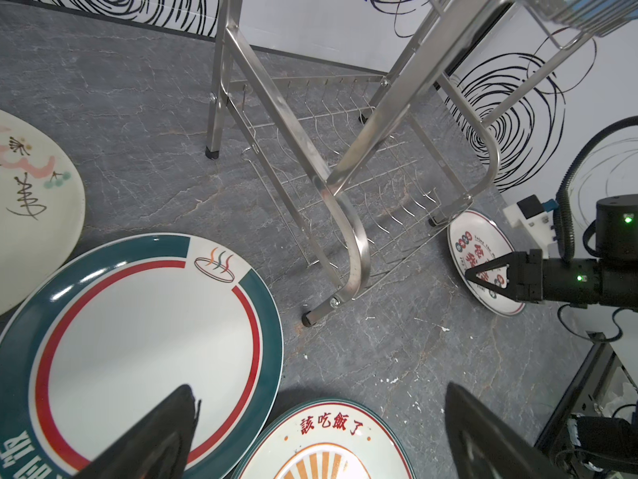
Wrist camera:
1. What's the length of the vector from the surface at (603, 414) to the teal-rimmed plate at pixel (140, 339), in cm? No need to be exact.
about 74 cm
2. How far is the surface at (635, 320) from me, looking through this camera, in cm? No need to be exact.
about 55 cm
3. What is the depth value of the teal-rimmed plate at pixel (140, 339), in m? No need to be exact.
about 0.23 m
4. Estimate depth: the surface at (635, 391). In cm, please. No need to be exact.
about 55 cm
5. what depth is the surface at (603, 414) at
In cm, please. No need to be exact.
about 47 cm
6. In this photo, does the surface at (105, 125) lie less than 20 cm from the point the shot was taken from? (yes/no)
no
